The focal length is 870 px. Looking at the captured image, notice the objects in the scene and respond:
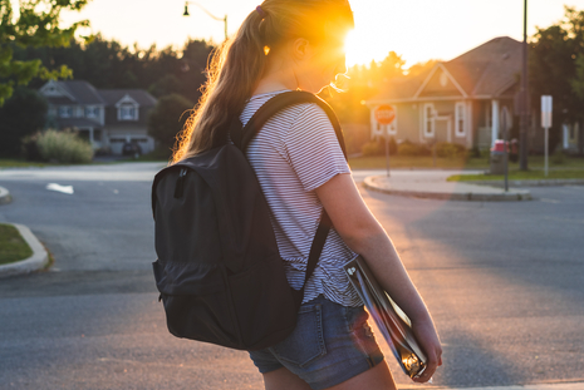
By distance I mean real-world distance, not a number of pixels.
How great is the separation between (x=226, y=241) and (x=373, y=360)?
1.55ft

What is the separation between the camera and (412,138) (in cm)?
5734

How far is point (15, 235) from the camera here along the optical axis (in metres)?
13.3

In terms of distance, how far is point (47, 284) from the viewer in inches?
391

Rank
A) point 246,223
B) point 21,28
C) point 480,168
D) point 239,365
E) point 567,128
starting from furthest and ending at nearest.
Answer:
point 567,128
point 480,168
point 21,28
point 239,365
point 246,223

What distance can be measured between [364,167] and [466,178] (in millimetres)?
11399

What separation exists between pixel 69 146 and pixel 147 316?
4840 cm

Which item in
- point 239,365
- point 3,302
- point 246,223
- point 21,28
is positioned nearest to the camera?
point 246,223

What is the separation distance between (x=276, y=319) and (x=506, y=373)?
12.9ft

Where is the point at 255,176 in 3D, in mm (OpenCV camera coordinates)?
(-86, -45, 2076)

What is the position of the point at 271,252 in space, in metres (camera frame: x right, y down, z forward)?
(-0.05, 0.14, 2.07)

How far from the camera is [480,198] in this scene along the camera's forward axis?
21139 mm

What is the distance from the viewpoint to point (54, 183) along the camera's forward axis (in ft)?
87.8

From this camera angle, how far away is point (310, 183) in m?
2.05

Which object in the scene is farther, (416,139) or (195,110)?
(416,139)

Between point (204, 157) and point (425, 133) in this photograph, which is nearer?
point (204, 157)

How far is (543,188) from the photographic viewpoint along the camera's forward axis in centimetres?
2516

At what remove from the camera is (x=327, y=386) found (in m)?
2.12

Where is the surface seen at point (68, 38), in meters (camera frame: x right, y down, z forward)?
(-3.28, -2.31, 13.00)

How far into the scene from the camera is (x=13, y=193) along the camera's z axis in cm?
2299

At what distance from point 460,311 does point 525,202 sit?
13.0 m

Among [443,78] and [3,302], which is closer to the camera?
[3,302]

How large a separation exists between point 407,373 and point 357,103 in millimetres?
68008
